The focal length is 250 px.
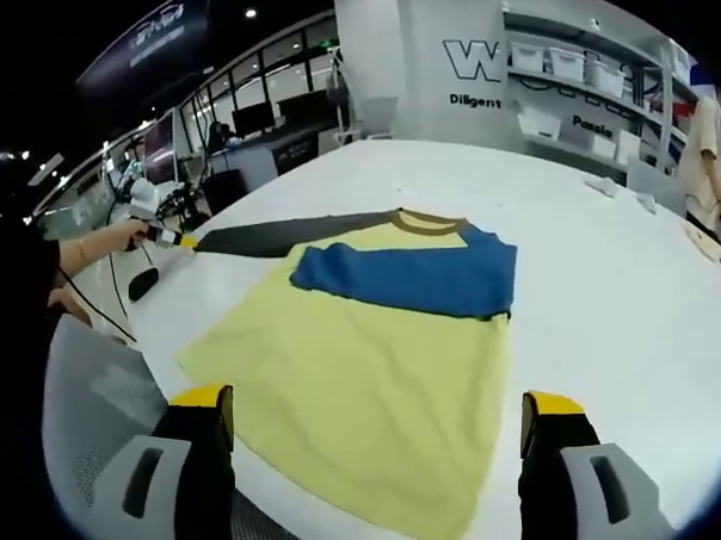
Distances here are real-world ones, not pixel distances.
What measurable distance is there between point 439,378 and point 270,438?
169 millimetres

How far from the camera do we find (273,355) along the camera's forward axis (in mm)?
257

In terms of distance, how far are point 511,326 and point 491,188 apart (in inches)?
16.09

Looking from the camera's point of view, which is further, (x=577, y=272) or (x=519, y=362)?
(x=577, y=272)

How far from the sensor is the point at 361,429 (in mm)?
185

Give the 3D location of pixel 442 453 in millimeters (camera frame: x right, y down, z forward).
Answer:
(64, 148, 155)

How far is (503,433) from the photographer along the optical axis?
0.511 ft

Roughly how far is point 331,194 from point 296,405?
0.49 metres

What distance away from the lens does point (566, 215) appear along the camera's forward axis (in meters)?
0.40

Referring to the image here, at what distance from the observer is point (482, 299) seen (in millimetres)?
269

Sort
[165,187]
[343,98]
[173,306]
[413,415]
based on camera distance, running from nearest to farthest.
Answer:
[413,415] < [173,306] < [165,187] < [343,98]

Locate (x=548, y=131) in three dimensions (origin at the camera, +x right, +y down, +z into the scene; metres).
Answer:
(1.556, -1.192, 1.439)

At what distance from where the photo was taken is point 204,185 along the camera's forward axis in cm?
228.3

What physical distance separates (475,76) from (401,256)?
2.57m

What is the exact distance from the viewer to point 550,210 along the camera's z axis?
0.42 m

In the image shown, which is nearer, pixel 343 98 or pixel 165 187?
pixel 165 187

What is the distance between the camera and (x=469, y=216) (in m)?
0.43

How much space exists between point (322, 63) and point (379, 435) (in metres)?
4.07

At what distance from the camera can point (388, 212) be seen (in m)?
0.46

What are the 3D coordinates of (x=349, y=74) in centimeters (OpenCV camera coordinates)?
(-14.6, -201.0, 201.3)

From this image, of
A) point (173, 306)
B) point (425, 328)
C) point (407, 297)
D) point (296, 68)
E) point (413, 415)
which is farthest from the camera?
point (296, 68)

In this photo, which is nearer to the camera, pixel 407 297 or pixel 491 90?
pixel 407 297

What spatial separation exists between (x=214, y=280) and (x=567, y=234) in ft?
2.14
